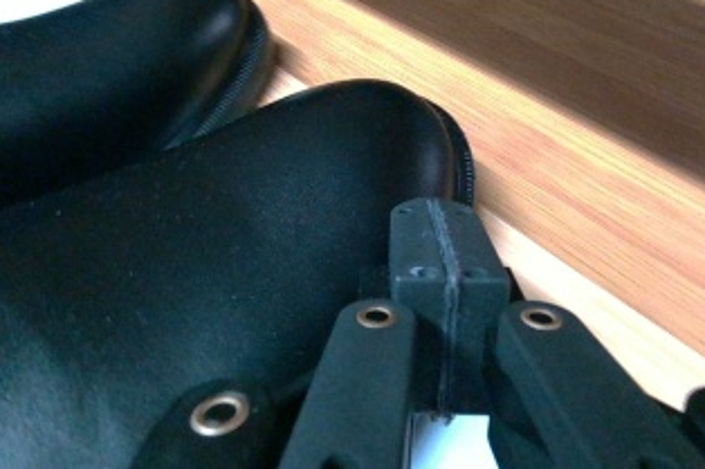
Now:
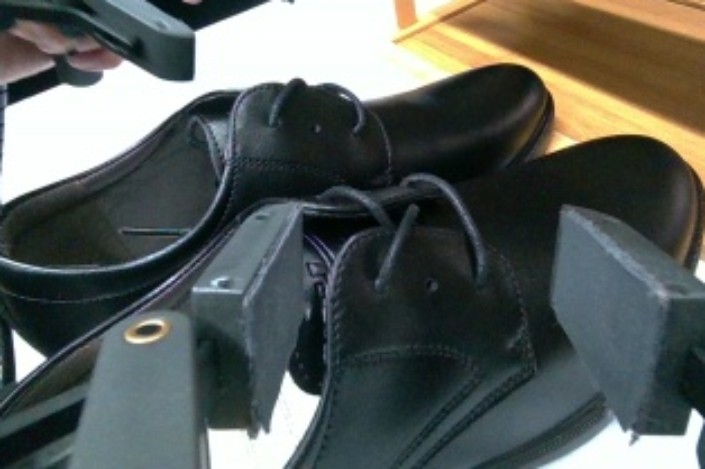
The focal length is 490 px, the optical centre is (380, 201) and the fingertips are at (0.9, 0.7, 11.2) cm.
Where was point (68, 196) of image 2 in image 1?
out of view
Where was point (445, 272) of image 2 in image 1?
out of view
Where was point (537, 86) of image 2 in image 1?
[232, 4]
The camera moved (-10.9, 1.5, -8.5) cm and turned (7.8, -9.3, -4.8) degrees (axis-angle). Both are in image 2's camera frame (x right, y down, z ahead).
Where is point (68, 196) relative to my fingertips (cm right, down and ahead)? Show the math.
In image 1: out of view, so can't triangulate
Depth by eye ~ 19.5 cm
Right of the camera ~ -12.6 cm
Down from the camera ~ -0.2 cm
From the fingertips = (right, down, depth) - fingertips = (-12.6, -0.2, 19.5) - (0.9, 0.7, 11.2) = (-13.5, -0.9, 8.3) cm
Is that point where the fingertips would close? no
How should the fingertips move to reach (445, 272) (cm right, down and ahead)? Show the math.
In image 1: out of view, so can't triangulate
Depth by eye ~ 14.4 cm
Right of the camera = (x - centre x) * depth / focal length = (445 - 380) * 14.4 / 490 = 1.9 cm
Down from the camera = (y - centre y) * depth / focal length = (272 - 201) * 14.4 / 490 = 2.1 cm
From the fingertips = (right, down, depth) - fingertips = (1.9, 2.1, 14.4) - (0.9, 0.7, 11.2) = (1.0, 1.4, 3.2) cm
Is that point where the fingertips would close? no
